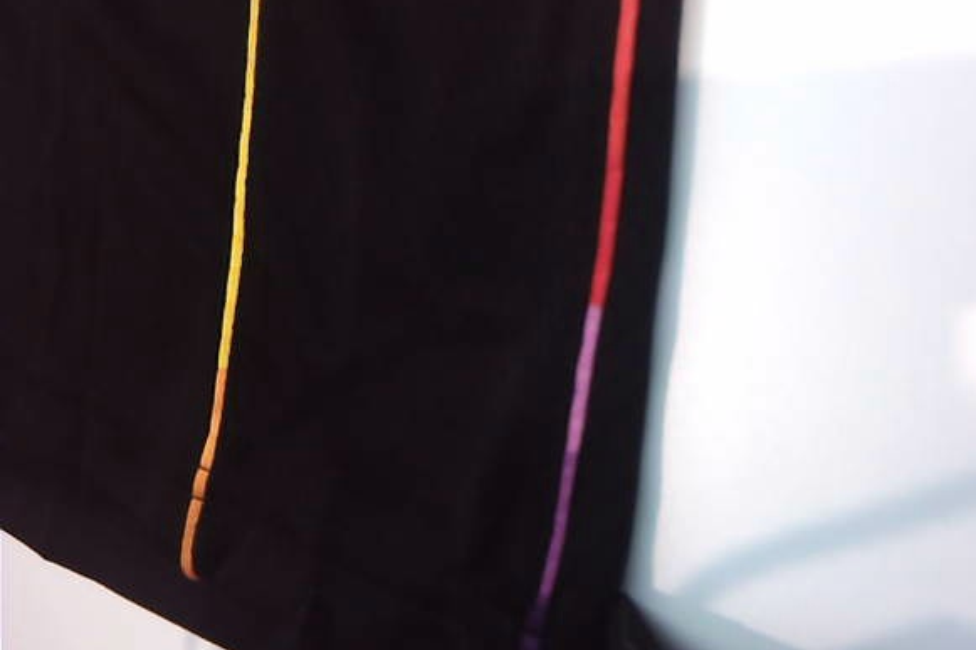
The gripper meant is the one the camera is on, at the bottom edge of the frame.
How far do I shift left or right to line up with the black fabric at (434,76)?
left 1.0cm
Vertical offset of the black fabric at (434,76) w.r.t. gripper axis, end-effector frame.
up 5.2cm
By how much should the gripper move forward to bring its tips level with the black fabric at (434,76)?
6.3cm
